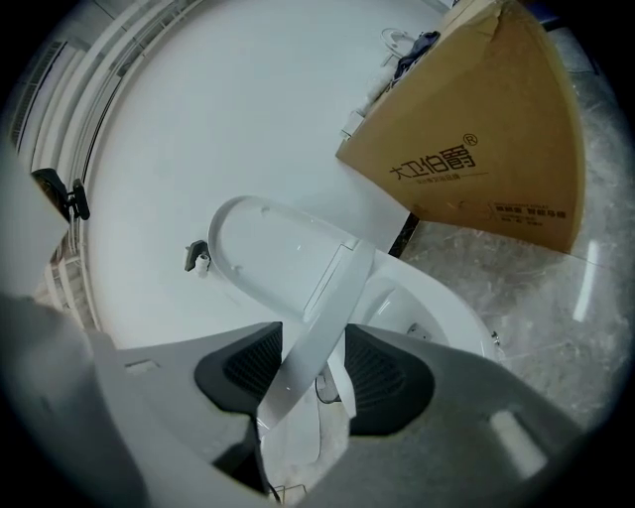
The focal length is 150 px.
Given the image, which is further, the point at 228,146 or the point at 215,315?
the point at 215,315

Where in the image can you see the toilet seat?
(318, 322)

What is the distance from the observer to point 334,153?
0.687 m

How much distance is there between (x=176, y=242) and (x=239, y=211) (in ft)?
1.763

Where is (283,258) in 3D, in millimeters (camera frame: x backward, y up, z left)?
(-549, -29, 120)

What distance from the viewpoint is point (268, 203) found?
0.514 metres

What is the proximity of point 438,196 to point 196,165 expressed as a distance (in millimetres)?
1134

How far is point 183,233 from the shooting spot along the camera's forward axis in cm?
67.2

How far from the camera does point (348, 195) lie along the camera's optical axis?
0.755 metres

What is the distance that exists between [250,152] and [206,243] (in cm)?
52.8

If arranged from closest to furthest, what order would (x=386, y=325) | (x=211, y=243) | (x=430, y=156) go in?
(x=430, y=156), (x=386, y=325), (x=211, y=243)

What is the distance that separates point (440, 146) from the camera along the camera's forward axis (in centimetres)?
26.6

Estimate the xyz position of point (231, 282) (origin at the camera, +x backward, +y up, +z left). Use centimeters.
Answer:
(-51.9, -12.0, 31.8)

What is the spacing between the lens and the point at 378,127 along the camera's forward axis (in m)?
0.341

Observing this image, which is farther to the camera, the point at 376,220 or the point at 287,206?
the point at 376,220

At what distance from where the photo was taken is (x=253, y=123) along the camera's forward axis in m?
0.590

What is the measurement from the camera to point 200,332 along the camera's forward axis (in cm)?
83.6

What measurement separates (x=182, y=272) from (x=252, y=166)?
73.9 cm
